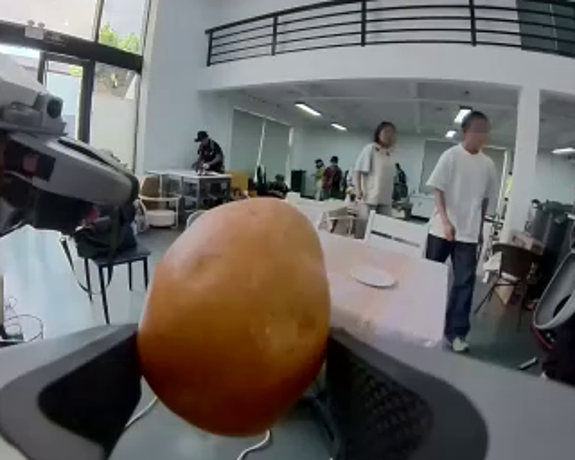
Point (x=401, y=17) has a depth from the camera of 3048 millimetres.
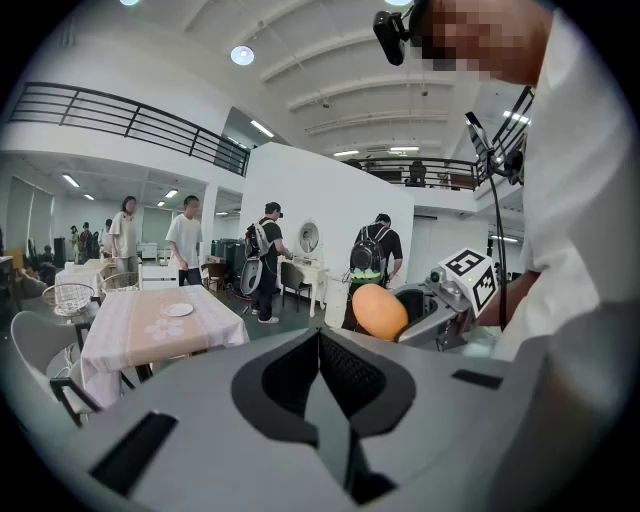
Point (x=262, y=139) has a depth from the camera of 5055 millimetres.
